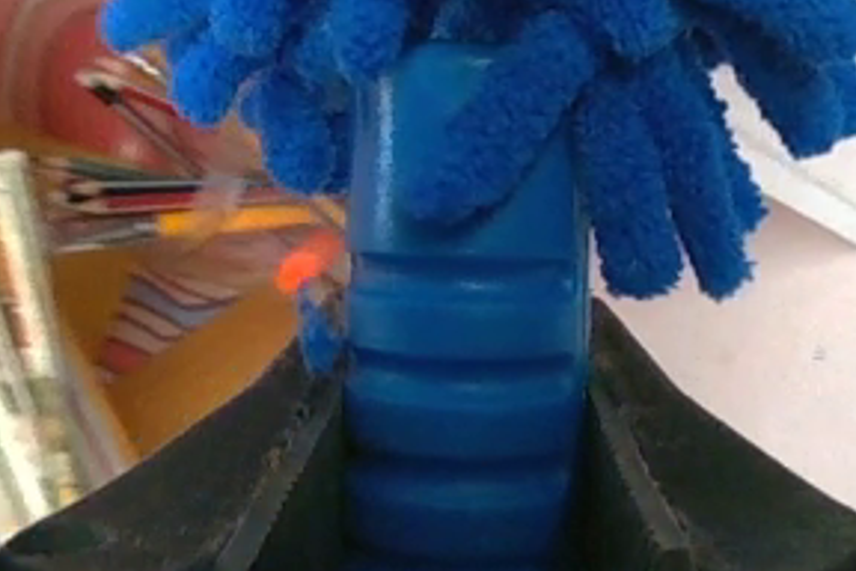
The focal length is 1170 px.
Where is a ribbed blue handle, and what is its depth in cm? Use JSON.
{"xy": [465, 388], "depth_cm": 11.0}
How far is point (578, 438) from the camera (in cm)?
11.3
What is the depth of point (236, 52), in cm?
11.3
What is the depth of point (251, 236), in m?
0.509
